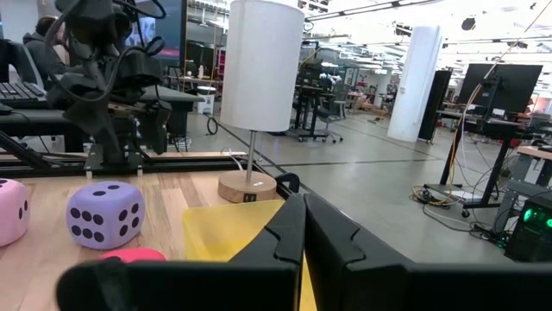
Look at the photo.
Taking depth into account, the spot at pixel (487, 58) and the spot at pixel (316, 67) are 10 feet apart.
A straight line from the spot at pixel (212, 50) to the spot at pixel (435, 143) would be 16 feet long.
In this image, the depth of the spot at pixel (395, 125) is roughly 18 feet.
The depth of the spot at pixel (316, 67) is 17 feet.
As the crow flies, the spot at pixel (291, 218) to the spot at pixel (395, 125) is 19 feet.
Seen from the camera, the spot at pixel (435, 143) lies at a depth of 19 feet.
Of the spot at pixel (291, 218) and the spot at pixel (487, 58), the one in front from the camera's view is the spot at pixel (291, 218).
